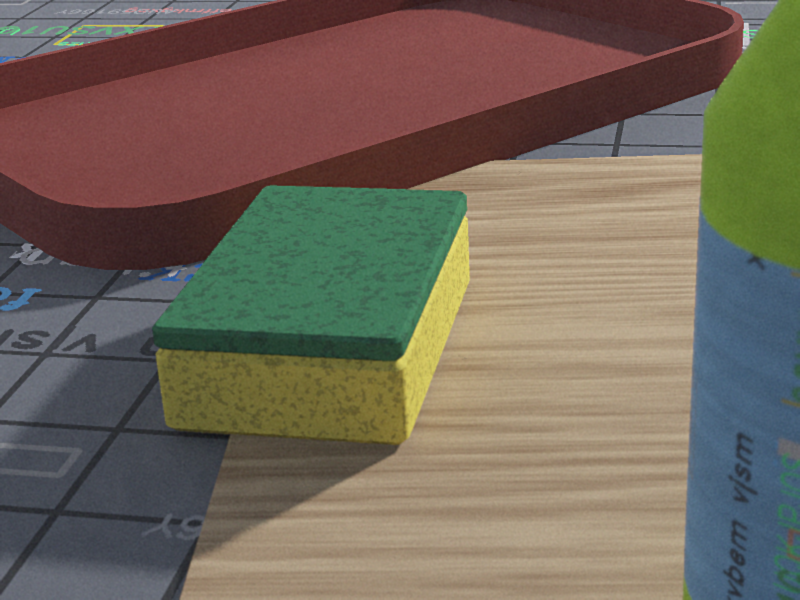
estimated depth of point column 407, row 48: 62.7 centimeters.
camera depth of point column 177, row 125: 54.5 centimeters.
point column 102, row 279 rearward offset from the sponge located at column 317, row 316: 9.9 centimeters.
